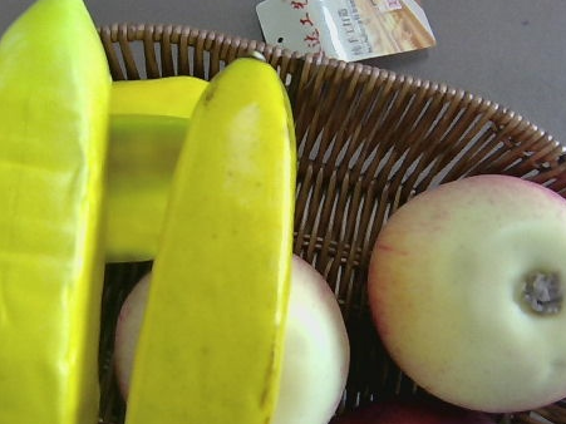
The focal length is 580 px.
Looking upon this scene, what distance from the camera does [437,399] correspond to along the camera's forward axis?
8.42 inches

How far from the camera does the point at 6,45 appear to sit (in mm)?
153

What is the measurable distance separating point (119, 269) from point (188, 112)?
6.8 centimetres

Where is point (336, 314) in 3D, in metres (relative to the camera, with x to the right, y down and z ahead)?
(0.018, 0.034, 0.195)

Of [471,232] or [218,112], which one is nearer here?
[218,112]

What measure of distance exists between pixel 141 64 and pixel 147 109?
0.148ft

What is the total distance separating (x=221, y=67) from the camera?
22.2 centimetres

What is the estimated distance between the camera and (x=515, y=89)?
27.0cm

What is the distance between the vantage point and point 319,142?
0.245 metres

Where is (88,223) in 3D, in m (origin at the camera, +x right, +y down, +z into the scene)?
(-0.051, 0.003, 0.148)

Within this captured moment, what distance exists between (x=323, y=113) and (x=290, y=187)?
0.081m

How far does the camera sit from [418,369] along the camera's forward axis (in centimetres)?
19.9

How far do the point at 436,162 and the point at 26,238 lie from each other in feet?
0.538

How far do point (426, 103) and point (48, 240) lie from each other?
0.149m

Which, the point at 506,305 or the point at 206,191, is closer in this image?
the point at 206,191

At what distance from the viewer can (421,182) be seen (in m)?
0.252

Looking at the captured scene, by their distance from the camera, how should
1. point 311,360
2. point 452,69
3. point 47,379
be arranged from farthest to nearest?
point 452,69, point 311,360, point 47,379

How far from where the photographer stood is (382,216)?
253 millimetres

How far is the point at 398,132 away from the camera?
0.235 metres

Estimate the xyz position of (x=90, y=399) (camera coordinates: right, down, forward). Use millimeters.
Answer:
(-51, 50, 153)

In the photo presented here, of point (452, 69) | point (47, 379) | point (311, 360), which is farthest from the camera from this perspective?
point (452, 69)

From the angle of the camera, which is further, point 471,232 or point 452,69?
point 452,69

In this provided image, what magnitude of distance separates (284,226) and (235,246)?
0.014 m
